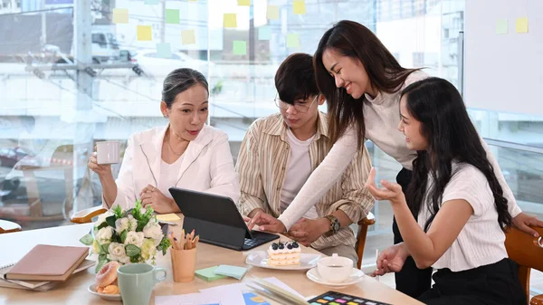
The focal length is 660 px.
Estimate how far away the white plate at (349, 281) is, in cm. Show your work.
Edges: (306, 277), (363, 277)
Real span ≈ 15.5 cm
Apparent span = 363 - 306 = 57 px
Depth = focal length · real span / apparent span = 660 · 15.5 / 57 = 179.5 cm
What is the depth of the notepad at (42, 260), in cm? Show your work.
Edges: (5, 276), (88, 248)
Real span ≈ 24.4 cm
Apparent span = √((88 - 5)² + (276 - 248)²) = 88 px
Depth = focal length · real span / apparent span = 660 · 24.4 / 88 = 183.0 cm
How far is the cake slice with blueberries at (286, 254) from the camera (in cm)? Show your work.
Edges: (267, 253), (300, 253)
Real span ≈ 9.8 cm
Apparent span = 300 - 267 = 33 px
Depth = focal length · real span / apparent span = 660 · 9.8 / 33 = 196.0 cm
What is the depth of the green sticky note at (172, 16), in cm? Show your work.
Edges: (172, 8), (172, 23)
Real span ≈ 8.8 cm
Apparent span = 23 - 8 = 15 px
Depth = focal length · real span / apparent span = 660 · 8.8 / 15 = 387.2 cm
